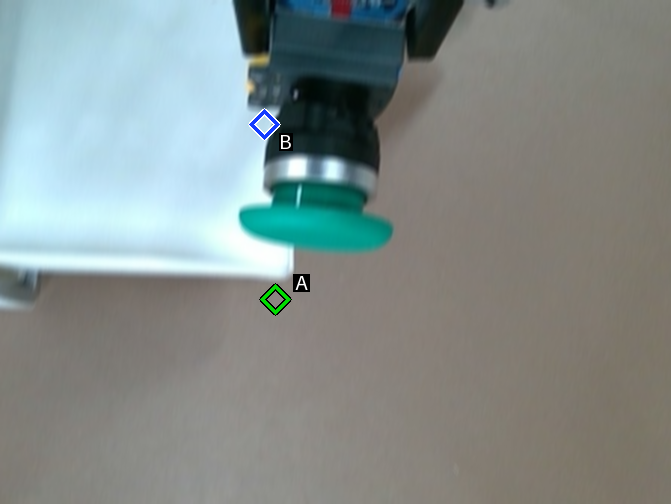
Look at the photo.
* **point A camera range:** 0.450m
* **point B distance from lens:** 0.418m
